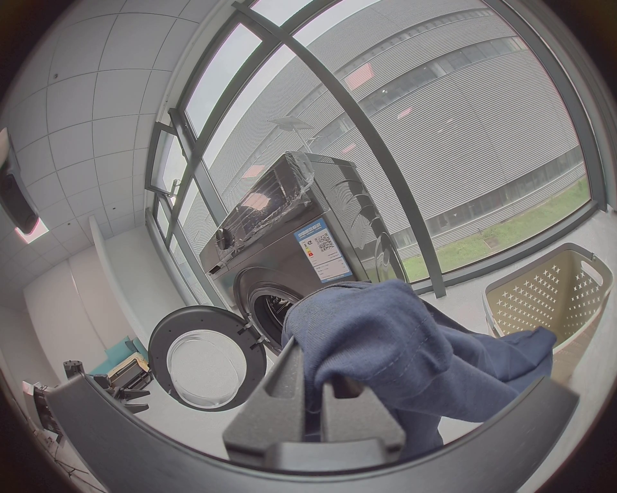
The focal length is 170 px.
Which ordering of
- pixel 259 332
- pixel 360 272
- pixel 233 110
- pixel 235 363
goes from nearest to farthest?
pixel 360 272 < pixel 235 363 < pixel 259 332 < pixel 233 110

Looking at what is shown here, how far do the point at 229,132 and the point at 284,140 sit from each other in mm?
641

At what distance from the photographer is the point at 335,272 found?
29.0cm

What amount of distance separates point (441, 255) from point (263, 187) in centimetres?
105.4

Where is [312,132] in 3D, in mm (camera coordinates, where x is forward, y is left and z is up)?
(902, -19, 693)

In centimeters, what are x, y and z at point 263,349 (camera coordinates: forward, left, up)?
(57.9, 17.9, -41.3)

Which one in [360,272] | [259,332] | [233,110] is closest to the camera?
[360,272]

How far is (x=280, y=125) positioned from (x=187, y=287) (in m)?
3.813

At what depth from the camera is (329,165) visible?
358 mm

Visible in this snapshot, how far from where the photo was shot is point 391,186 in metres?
0.799

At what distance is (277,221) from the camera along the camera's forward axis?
306 mm

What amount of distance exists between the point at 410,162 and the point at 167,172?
3.205 m

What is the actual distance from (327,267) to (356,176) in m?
0.367

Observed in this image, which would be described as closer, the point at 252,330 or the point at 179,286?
the point at 252,330

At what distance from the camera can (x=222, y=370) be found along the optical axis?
46.0 cm

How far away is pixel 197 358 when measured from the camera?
438mm

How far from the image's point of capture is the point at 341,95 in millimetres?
656

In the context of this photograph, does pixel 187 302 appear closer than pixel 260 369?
No

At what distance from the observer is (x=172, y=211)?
2.353 meters

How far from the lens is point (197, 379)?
423 millimetres

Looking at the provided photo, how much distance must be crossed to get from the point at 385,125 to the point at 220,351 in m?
1.281

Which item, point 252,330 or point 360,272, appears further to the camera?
point 252,330

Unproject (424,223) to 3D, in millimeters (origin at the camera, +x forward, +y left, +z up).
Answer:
(721, -573, 107)
